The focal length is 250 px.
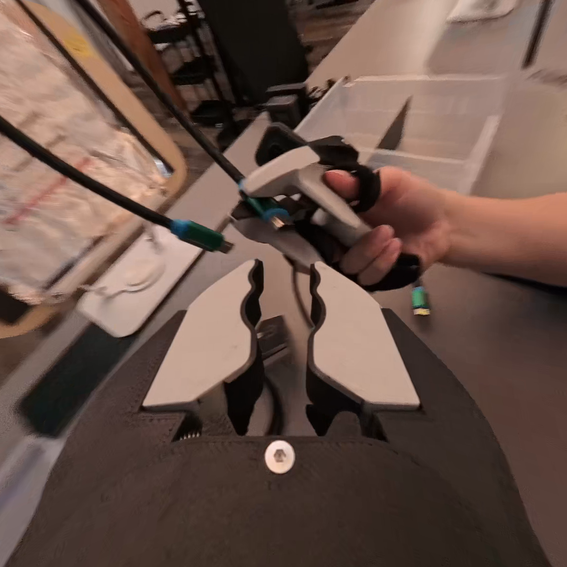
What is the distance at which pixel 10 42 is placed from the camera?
0.267 m

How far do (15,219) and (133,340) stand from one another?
0.220 metres

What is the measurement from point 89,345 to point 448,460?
539mm

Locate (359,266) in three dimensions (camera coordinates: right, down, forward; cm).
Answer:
(5.9, -1.4, 19.3)

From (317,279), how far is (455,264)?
0.637 feet

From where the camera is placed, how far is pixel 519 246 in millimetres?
218

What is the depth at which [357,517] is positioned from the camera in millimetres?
43

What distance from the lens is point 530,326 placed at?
11.61 inches

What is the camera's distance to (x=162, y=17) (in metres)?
1.881

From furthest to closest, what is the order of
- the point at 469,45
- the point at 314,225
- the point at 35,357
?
the point at 469,45 → the point at 35,357 → the point at 314,225

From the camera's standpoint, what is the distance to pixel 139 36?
218.3 centimetres

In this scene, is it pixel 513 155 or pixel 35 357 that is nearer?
pixel 513 155

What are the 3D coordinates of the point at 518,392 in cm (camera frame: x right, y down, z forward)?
(25.2, 11.6, 26.7)

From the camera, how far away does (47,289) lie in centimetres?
31.2

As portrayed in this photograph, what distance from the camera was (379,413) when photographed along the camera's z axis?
6.2 centimetres

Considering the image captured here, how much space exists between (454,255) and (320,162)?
6.24 inches

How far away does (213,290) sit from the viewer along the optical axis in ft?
0.343

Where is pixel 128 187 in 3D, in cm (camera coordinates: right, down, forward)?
(-21.7, -13.5, 35.6)

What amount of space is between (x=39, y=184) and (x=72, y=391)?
0.997 ft

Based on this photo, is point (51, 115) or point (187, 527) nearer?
point (187, 527)

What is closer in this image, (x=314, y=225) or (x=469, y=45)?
(x=314, y=225)

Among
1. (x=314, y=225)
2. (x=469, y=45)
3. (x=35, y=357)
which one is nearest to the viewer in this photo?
(x=314, y=225)

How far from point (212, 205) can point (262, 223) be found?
0.464 meters
